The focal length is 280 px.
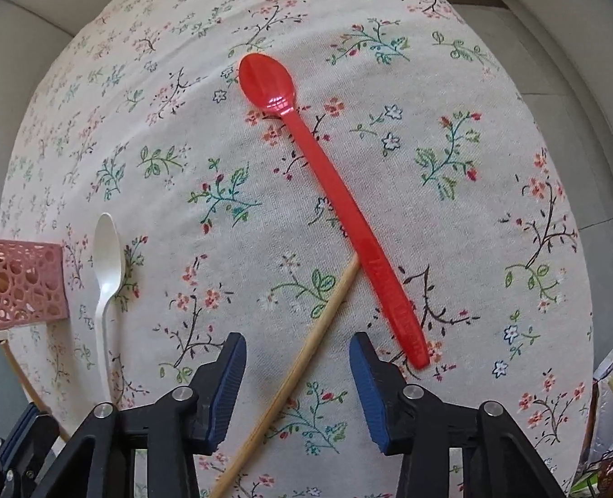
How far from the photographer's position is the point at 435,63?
0.394ft

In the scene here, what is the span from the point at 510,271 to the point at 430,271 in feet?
0.143

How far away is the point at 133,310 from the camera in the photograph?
15.5 centimetres

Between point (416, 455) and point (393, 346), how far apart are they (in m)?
0.072

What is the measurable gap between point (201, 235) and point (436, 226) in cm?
12.1

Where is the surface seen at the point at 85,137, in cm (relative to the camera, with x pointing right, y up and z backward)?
(-21.2, 11.4, -19.2)

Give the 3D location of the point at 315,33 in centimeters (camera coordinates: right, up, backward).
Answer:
(0.7, 13.8, -13.9)

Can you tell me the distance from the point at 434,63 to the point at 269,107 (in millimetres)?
98

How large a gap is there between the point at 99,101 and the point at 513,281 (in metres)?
0.360

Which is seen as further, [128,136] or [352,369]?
[128,136]

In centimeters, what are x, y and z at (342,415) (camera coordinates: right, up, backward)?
(1.9, -8.4, -12.3)

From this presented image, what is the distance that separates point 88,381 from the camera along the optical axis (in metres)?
0.166

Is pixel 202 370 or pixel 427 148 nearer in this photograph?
pixel 202 370

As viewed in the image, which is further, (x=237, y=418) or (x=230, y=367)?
(x=237, y=418)

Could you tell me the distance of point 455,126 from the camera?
118mm

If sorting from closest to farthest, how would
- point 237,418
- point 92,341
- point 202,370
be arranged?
point 202,370 < point 237,418 < point 92,341

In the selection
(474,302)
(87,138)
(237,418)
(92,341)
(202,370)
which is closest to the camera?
(202,370)

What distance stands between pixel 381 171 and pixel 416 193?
20 millimetres

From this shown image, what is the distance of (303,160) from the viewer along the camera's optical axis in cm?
13.5

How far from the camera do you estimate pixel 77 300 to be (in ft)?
0.562

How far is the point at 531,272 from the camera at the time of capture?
0.105m

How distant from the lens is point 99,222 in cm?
14.5

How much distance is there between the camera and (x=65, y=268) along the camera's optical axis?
0.584 ft
